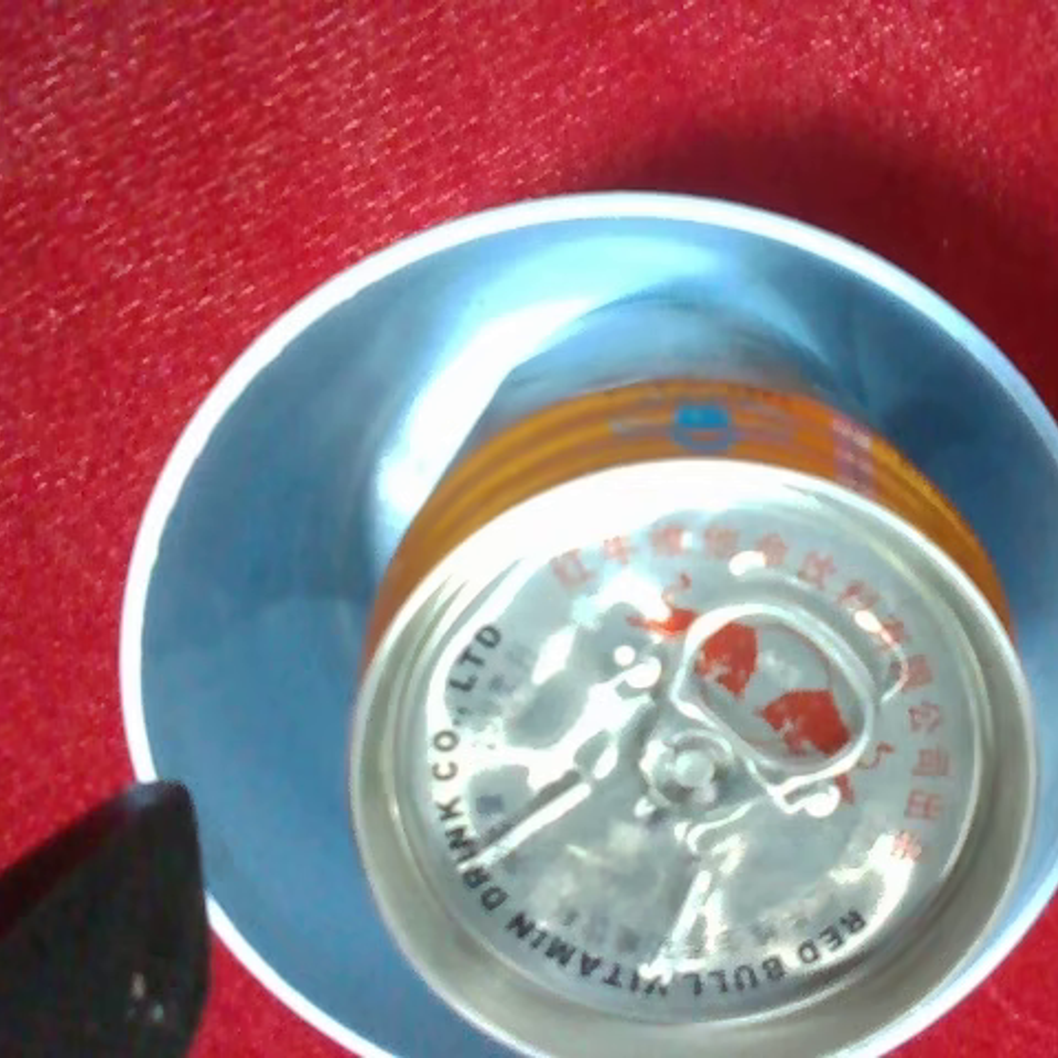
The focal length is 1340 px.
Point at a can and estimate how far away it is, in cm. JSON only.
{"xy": [693, 726], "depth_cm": 11.8}
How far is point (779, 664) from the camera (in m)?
0.12
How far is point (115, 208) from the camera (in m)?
0.20
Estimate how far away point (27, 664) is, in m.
0.21
